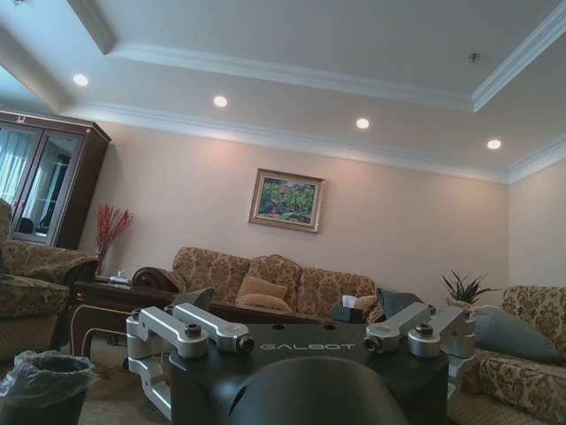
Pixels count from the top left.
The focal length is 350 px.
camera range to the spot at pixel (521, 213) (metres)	3.83
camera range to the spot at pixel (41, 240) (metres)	3.39
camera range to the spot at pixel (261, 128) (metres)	4.14
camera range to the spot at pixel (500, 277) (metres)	3.84
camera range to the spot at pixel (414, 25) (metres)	2.50
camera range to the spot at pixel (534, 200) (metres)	3.67
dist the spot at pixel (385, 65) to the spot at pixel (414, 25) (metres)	0.48
